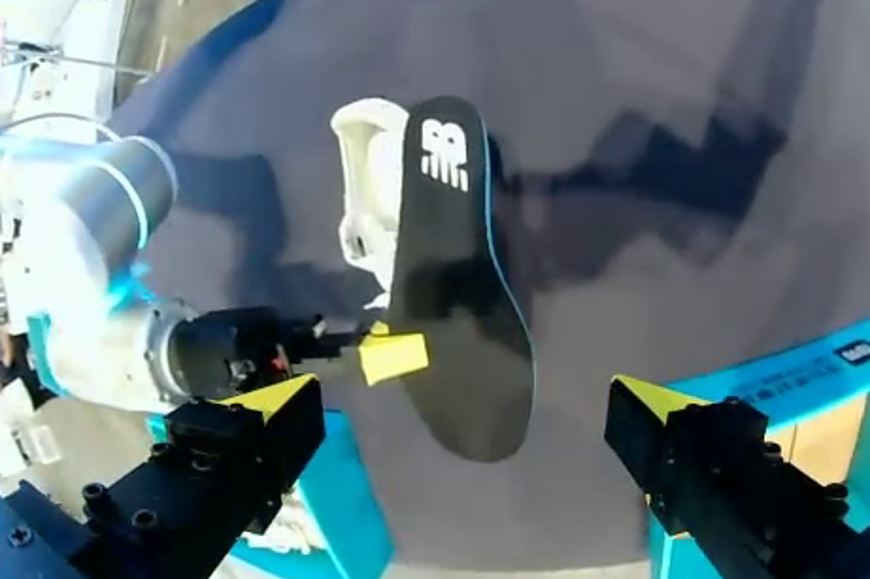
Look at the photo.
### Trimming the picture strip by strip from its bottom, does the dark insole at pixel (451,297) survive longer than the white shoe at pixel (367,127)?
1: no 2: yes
1

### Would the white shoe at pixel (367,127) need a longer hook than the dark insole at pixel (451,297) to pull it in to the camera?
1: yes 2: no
1

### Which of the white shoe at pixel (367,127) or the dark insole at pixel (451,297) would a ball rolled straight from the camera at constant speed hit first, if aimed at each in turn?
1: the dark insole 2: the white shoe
1

